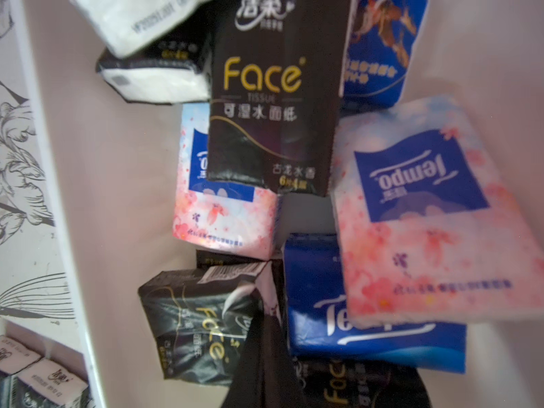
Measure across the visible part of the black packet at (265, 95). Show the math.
Actual size ≈ 4.2 cm
Edges: (212, 93), (340, 98)
Size in pixels = √((340 - 212)² + (98 - 93)²) = 128 px
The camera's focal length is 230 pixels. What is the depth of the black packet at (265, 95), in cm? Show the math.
Distance = focal length · actual size / size in pixels = 230 · 4.2 / 128 = 7.5 cm
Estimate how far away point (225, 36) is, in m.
0.075
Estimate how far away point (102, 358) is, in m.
0.085
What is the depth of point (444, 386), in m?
0.124
